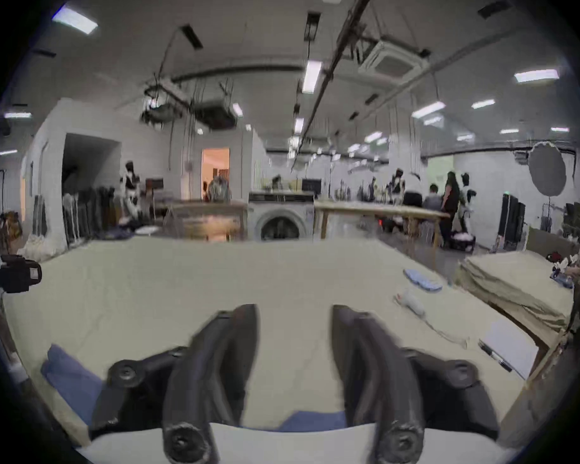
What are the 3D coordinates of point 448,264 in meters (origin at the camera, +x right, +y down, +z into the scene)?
(2.424, 0.506, 2.008)

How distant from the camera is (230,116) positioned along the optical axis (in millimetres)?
5062

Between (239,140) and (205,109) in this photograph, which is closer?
(205,109)

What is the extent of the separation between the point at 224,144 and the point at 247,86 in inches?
107.80

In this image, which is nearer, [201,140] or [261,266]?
[261,266]

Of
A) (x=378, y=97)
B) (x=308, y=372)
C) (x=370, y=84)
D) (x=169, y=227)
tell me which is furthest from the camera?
(x=378, y=97)

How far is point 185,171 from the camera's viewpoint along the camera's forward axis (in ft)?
18.026

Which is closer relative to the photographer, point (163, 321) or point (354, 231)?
point (163, 321)

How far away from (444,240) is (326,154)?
6867 mm

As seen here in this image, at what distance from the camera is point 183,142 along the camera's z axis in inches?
198.62

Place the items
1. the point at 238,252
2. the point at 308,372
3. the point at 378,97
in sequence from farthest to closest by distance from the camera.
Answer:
the point at 378,97 → the point at 238,252 → the point at 308,372

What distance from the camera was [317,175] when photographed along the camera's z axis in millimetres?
8383

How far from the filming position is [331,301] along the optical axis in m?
0.509

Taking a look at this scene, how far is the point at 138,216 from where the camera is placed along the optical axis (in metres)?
2.931

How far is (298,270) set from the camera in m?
0.720

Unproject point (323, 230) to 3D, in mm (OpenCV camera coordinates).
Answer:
(325, -10, 1708)

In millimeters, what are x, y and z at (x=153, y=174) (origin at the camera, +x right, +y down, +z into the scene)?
(-4540, -1892, 4646)

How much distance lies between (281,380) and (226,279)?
1.398 feet

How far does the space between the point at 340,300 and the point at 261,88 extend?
8.220 meters

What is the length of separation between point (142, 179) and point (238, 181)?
339.6cm

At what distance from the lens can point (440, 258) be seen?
222.5 cm

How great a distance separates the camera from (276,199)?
1539 mm

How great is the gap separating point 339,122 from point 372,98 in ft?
7.237
